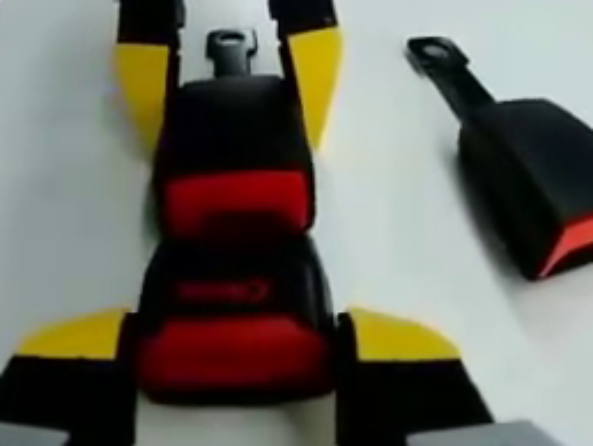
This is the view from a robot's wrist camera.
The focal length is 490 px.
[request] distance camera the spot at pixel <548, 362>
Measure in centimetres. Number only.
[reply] 13.3
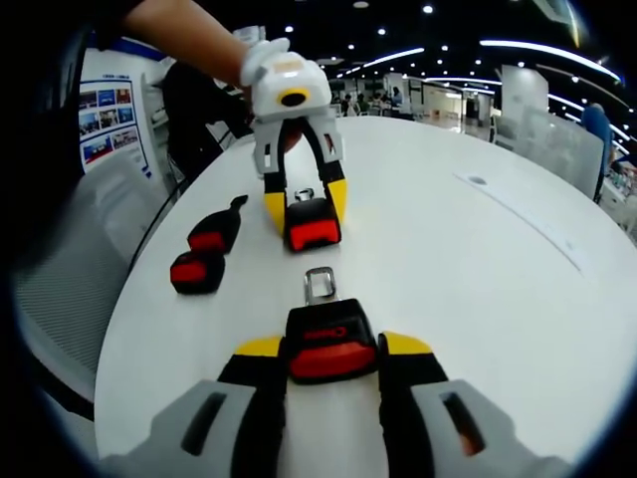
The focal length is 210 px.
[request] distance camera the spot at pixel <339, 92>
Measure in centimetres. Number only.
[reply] 517.7
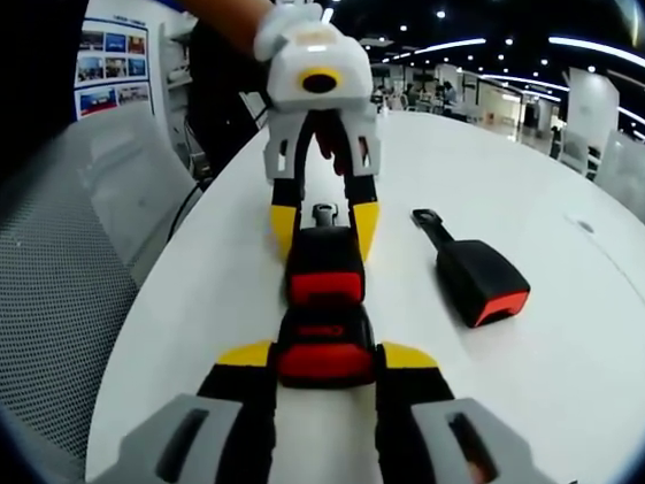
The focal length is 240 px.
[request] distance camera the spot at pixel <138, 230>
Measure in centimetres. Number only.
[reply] 23.4
